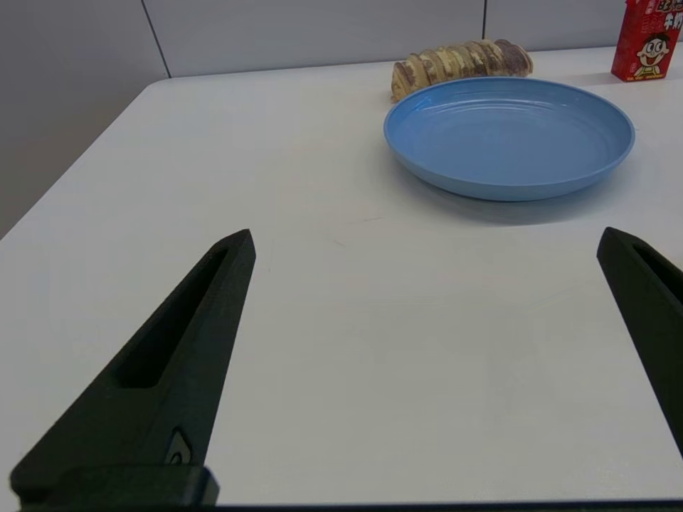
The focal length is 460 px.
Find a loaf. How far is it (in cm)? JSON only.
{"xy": [462, 62], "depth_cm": 46.3}
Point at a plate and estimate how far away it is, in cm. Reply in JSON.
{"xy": [434, 180], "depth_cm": 32.8}
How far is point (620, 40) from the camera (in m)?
0.49
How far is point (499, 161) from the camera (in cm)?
36.7
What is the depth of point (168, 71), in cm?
58.1
